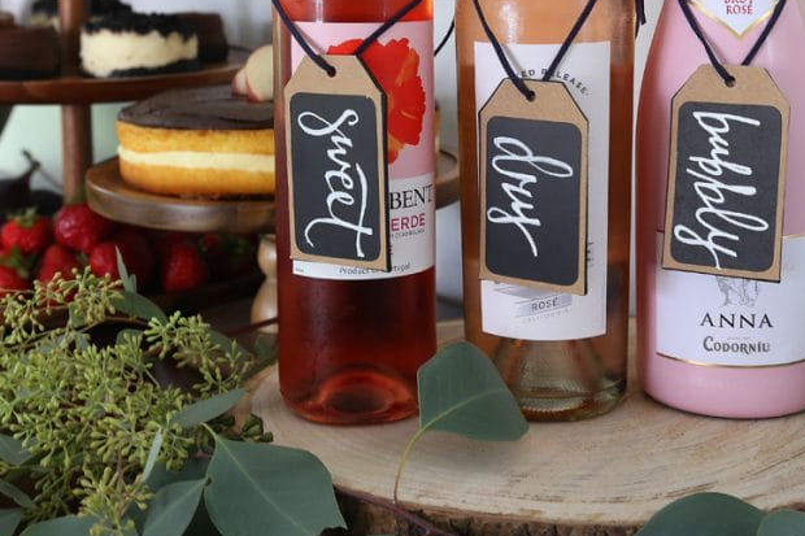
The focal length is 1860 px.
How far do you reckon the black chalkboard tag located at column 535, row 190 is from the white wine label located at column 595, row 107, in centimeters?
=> 4.5 cm
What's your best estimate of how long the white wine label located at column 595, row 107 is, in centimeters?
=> 13.0 cm
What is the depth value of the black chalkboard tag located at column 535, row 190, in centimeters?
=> 80.4 cm
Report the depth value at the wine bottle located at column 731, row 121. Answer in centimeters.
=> 79.4 cm
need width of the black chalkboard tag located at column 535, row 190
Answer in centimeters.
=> 4.5 cm
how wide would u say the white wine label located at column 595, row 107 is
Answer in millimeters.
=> 69 mm
